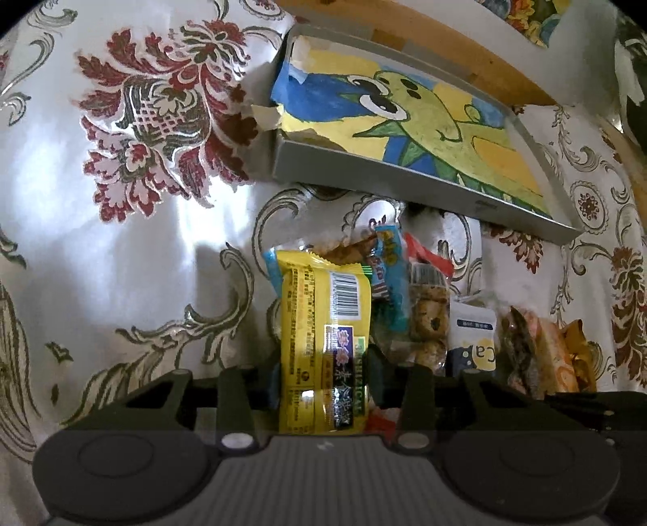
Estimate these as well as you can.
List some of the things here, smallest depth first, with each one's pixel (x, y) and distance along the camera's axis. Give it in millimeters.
1. gray box: [294, 161]; 181 mm
2. orange snack package: [557, 374]; 189 mm
3. dark brown snack package: [358, 252]; 192 mm
4. white snack package: [472, 330]; 195 mm
5. blue snack package: [390, 249]; 197 mm
6. dark brown snack package: [516, 340]; 205 mm

